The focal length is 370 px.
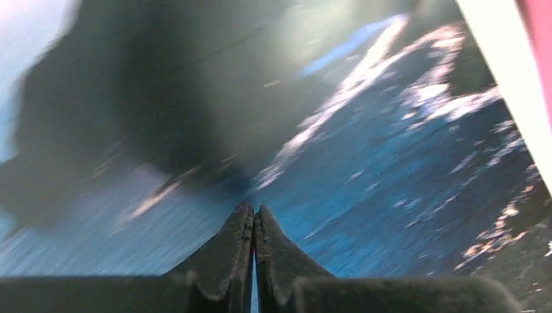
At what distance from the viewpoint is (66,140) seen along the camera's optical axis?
0.13m

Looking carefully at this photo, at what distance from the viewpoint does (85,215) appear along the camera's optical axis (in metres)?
0.14

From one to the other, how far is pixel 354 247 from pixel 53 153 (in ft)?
0.45

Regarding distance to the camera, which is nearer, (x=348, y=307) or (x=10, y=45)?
(x=348, y=307)

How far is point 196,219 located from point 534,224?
188 millimetres

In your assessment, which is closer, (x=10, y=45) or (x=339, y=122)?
(x=10, y=45)

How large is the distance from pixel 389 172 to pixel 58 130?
134 millimetres

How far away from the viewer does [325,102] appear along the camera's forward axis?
14.5cm

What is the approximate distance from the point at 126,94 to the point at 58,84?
0.069 ft

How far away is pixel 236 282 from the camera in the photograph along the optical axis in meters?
0.07

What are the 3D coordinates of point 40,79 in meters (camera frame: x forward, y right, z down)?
(0.116, -0.076, -0.025)

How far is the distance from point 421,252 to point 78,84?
0.18 metres

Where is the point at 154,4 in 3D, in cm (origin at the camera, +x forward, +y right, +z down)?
(11.5, -3.8, -4.7)

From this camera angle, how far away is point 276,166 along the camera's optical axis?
0.15 metres

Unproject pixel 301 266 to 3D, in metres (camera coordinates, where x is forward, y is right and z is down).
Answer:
(0.082, 0.006, 0.024)

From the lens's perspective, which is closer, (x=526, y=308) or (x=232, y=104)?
(x=232, y=104)

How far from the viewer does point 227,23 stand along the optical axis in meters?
0.12

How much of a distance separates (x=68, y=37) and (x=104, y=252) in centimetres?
8.6

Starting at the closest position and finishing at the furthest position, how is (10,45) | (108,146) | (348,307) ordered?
(348,307), (10,45), (108,146)

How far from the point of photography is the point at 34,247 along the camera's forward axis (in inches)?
5.61

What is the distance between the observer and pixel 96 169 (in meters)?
0.13

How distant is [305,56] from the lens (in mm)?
135

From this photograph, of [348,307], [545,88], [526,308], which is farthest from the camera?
[526,308]
